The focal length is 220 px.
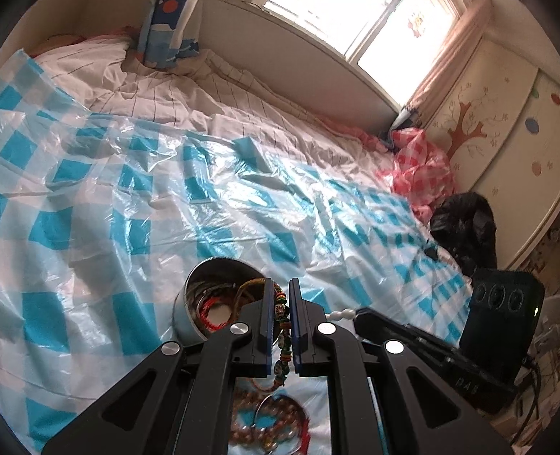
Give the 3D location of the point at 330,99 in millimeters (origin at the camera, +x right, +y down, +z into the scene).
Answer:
(279, -700, 1053)

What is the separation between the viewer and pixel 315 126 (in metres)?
1.028

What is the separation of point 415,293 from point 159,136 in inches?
25.50

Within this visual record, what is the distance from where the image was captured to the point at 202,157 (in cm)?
40.1

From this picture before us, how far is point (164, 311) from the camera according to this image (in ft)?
0.585

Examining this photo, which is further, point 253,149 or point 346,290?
point 253,149

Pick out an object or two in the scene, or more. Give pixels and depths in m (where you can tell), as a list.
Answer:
- black bag [463,229]: 0.834 m
- blue-checked plastic sheet [99,197]: 0.199 m
- multicoloured beaded bracelet [284,341]
- round metal tin [193,283]: 0.187 m
- red-checked cloth [420,168]: 1.038 m

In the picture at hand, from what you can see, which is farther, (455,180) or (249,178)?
(455,180)

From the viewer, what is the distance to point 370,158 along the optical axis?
1111 mm

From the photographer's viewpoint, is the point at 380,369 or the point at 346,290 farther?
the point at 346,290

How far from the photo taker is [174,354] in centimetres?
6.3

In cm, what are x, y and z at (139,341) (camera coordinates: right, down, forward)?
(-11.8, 9.6, 14.1)

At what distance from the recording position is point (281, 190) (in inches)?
18.72

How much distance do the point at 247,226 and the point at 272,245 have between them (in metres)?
0.047

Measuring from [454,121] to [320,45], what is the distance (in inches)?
47.54

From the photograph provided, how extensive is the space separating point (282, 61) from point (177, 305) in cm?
107.6

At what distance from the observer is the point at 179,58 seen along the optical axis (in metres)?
0.605

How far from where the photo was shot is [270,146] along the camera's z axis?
59.1 cm
